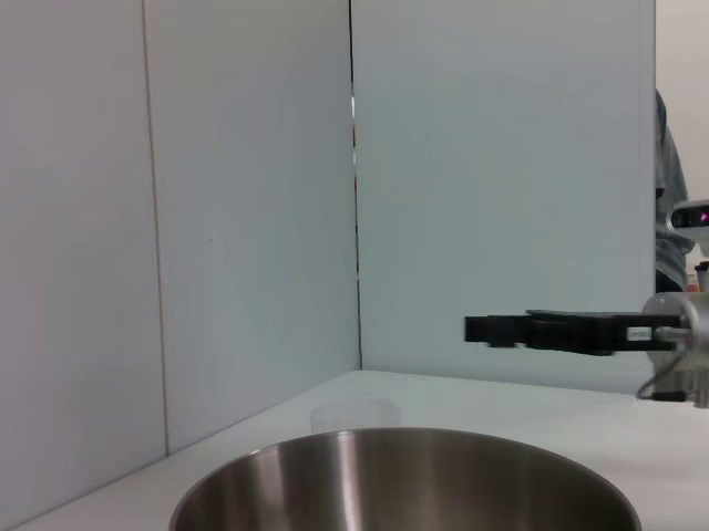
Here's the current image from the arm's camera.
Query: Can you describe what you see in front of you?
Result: A large shiny metal container sits in the foreground on a white surface, with a small clear cup behind it. A black gripper on a silver robot arm reaches in from the right. White panels stand behind the surface, and part of a person in blue-grey clothing shows past their edge.
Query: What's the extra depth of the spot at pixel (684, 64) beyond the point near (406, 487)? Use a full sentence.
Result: Measured from the camera, the spot at pixel (684, 64) sits behind the point near (406, 487) by 1829 millimetres.
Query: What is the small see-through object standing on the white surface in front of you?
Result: A clear cup
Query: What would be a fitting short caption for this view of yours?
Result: Robot gripper near a metal pot
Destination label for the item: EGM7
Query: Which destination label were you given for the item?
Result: The item's destination label is EGM7.
